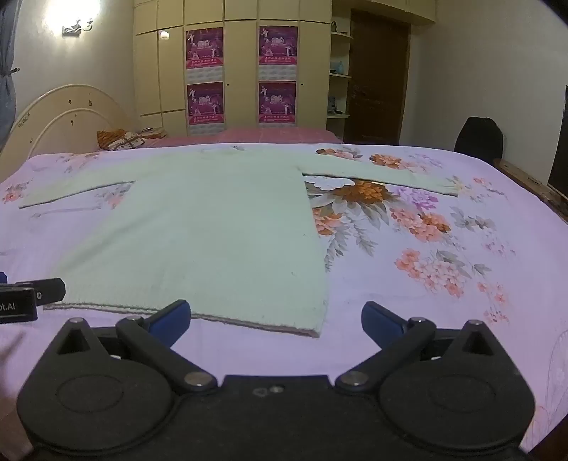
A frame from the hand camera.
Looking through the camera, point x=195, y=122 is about 249.8 centimeters away.
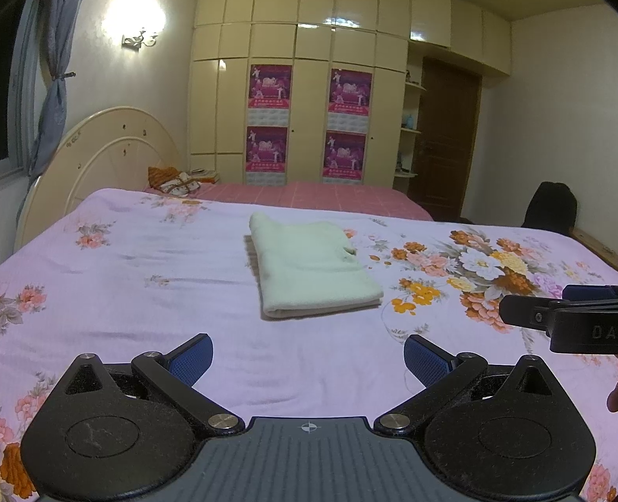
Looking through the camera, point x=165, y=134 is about 200.9 centimeters away.
